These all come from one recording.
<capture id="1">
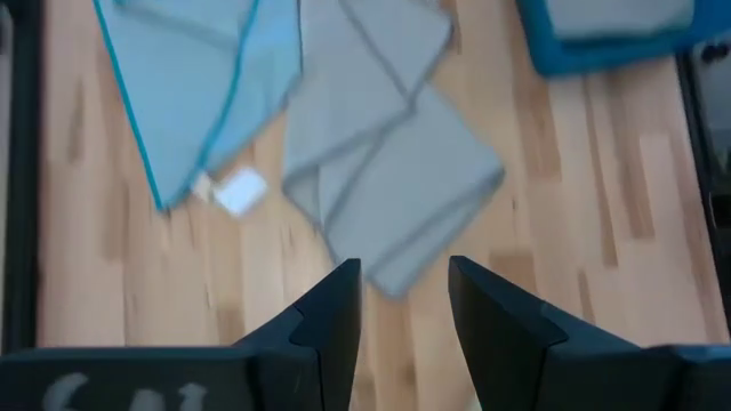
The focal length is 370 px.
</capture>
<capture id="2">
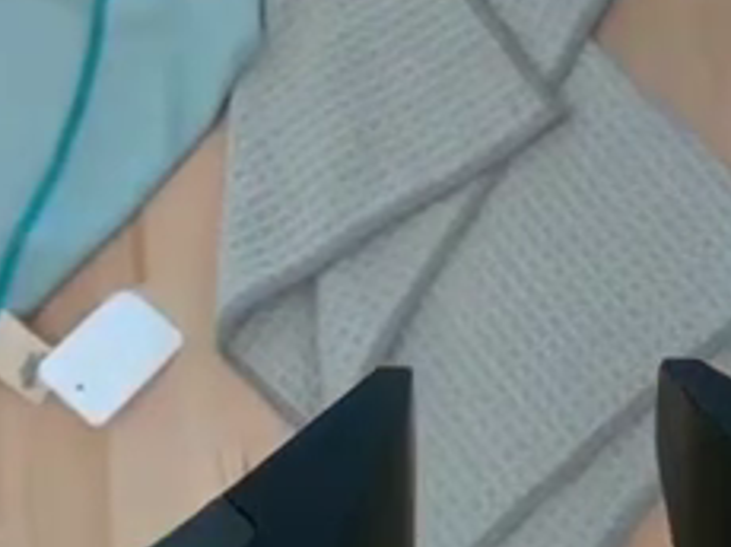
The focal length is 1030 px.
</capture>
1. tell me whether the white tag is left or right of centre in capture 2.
Left
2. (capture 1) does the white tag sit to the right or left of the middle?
Left
